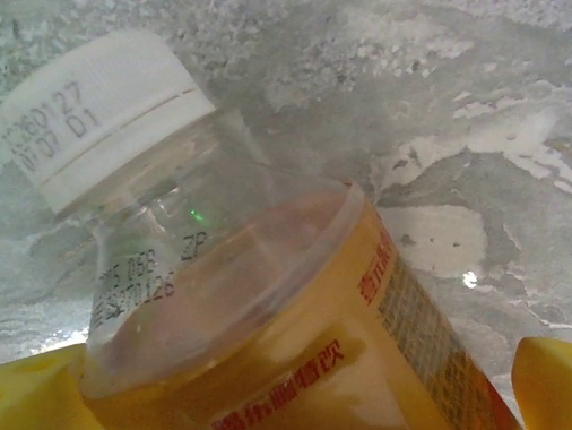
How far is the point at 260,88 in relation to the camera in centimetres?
9.8

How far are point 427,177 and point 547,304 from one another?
0.052m

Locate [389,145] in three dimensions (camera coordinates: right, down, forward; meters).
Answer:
(0.024, -0.016, 0.103)

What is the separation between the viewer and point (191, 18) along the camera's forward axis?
0.093 m

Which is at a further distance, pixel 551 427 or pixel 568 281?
pixel 568 281

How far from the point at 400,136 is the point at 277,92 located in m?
0.030

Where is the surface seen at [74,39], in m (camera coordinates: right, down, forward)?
(-0.045, -0.037, 0.094)

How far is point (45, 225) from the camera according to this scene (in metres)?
0.107

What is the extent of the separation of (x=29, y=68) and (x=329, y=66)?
0.065 meters

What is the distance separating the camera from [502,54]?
0.096 m

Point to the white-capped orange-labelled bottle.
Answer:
[285, 353]

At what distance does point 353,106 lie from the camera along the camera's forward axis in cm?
10.0

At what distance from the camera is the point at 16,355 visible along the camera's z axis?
0.119 metres

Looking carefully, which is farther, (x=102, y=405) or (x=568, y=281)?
(x=568, y=281)

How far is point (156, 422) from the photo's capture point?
0.214 ft

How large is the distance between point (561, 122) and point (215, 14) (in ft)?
0.277

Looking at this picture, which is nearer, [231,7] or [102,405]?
[102,405]

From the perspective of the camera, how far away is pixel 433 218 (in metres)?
0.109
